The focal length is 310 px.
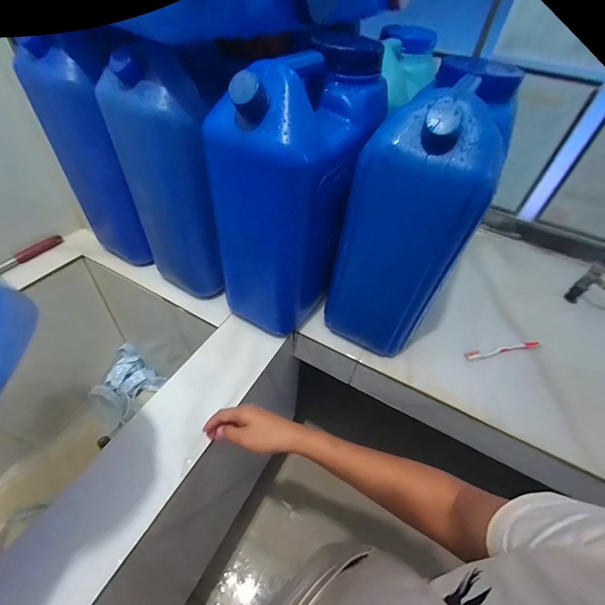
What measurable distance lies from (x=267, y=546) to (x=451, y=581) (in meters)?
1.079

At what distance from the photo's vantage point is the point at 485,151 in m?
0.339

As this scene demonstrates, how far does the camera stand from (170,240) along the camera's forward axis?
57.4 centimetres

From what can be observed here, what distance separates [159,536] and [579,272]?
1.249 m

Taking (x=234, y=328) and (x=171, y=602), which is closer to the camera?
(x=234, y=328)

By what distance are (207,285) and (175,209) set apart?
0.162 metres

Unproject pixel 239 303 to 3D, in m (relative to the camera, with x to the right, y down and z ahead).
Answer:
(-0.120, 0.001, 0.598)

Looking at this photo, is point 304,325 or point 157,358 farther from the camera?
point 157,358

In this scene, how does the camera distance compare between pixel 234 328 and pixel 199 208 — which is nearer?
pixel 199 208

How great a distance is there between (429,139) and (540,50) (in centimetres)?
39.7

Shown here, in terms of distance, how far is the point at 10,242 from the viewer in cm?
70.5

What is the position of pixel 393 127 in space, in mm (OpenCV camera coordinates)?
(102, -197, 352)

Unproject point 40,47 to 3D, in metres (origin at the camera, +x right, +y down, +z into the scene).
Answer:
(-0.383, -0.372, 0.458)

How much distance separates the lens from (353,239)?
0.476 m

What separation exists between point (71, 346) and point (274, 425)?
769 mm

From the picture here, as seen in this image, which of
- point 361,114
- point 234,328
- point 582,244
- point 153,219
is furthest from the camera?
point 582,244

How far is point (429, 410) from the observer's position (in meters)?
0.600

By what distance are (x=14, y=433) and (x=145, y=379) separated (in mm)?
304

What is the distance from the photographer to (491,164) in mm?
352

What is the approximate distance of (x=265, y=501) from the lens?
1.143 meters

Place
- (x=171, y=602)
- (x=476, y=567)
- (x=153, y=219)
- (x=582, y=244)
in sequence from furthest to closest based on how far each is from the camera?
(x=582, y=244)
(x=171, y=602)
(x=153, y=219)
(x=476, y=567)

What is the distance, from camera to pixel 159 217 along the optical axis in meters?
0.543

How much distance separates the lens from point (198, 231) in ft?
1.729
